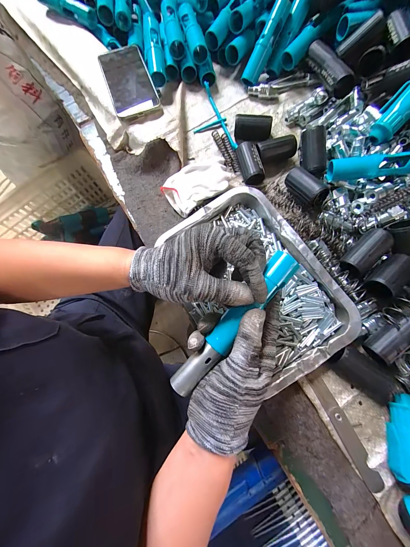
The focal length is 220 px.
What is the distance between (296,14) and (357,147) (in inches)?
12.11

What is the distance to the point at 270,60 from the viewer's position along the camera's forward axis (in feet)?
1.447

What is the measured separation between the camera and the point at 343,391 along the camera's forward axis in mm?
297

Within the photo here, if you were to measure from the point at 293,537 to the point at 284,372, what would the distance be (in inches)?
21.13

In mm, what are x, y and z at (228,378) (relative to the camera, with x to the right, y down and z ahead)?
(20, 88, 188)

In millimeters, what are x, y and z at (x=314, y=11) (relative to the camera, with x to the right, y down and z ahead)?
(210, -504, 432)

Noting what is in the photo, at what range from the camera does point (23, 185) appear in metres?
0.800

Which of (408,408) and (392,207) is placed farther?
(392,207)

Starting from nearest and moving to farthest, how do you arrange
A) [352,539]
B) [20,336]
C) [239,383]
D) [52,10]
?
1. [239,383]
2. [20,336]
3. [352,539]
4. [52,10]

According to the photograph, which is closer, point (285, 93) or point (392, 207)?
point (392, 207)

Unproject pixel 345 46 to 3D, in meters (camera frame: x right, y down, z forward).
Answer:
(0.251, -0.405, 0.400)

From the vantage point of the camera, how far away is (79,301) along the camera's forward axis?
0.484 metres

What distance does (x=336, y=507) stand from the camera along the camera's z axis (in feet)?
0.866

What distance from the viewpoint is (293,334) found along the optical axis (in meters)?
0.298

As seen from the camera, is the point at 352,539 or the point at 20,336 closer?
the point at 20,336

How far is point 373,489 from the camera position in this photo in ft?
0.865

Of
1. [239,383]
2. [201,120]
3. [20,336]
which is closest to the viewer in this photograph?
[239,383]

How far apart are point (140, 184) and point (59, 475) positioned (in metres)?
0.379

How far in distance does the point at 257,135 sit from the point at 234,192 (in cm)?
15.1

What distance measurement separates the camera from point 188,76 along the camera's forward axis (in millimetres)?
448

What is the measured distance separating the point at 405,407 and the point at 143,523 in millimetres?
315

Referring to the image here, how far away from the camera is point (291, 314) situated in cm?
30.1

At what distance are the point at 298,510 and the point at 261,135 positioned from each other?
2.674 ft
